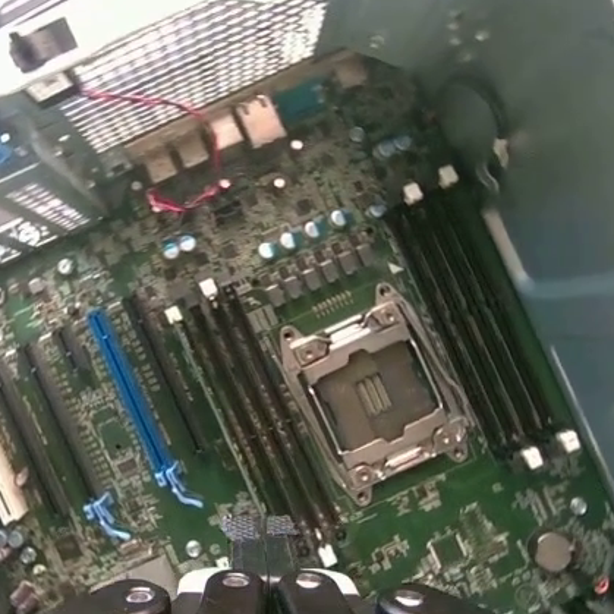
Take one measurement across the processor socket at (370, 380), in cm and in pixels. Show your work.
Real span ≈ 8.4 cm
Opposite edges: (343, 322), (411, 466)
Apparent span = √((411 − 343)² + (466 − 322)²) = 159 px
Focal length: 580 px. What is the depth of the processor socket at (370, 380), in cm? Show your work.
Distance = focal length × real span / apparent span = 580 × 8.4 / 159 = 30.6 cm
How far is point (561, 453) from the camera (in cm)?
29.2
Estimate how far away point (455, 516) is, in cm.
30.7
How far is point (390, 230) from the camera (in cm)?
30.8
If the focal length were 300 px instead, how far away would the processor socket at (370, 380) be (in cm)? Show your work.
Distance = focal length × real span / apparent span = 300 × 8.4 / 159 = 15.8 cm
